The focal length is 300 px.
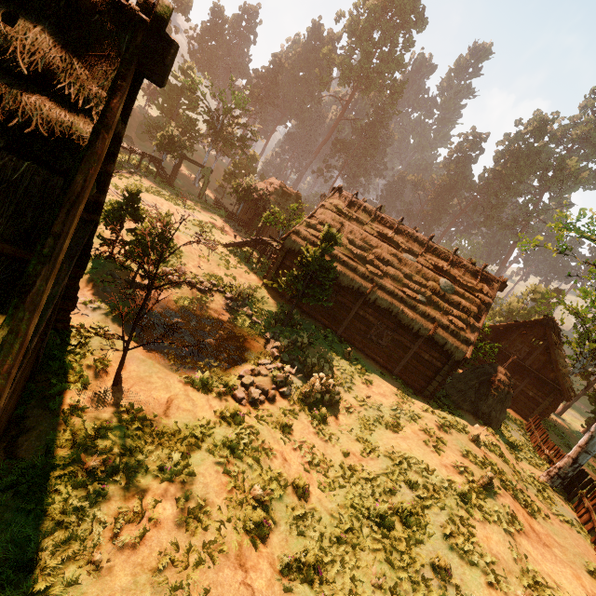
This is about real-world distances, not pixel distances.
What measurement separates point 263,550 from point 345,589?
190cm

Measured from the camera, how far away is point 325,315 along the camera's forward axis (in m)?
18.8

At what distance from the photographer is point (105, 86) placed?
3.25 metres

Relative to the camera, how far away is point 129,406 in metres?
8.18

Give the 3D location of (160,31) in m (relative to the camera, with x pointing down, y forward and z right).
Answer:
(-3.36, 3.75, -1.73)

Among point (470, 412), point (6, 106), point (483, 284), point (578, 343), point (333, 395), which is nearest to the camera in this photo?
point (6, 106)

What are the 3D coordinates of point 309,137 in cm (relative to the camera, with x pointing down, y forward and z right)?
(-3976, 7375, 288)

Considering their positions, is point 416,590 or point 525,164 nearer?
point 416,590

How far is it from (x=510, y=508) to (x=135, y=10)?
14996mm

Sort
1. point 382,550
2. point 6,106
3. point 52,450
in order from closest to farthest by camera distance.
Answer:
1. point 6,106
2. point 52,450
3. point 382,550

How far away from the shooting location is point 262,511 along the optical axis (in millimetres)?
7207

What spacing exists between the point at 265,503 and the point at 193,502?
6.05ft

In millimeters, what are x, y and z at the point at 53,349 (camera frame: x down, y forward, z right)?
(1434, 8266, -6780)

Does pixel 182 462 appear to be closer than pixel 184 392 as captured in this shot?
Yes

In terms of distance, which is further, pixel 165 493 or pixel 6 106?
pixel 165 493

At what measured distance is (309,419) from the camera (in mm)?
11555

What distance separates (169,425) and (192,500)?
2.48 m

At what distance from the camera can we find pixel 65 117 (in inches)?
110

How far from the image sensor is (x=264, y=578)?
5.91 m

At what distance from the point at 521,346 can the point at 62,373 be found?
31.6 m

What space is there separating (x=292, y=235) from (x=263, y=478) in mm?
13974

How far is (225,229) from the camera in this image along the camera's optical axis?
28.3 metres

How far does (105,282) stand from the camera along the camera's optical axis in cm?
1209
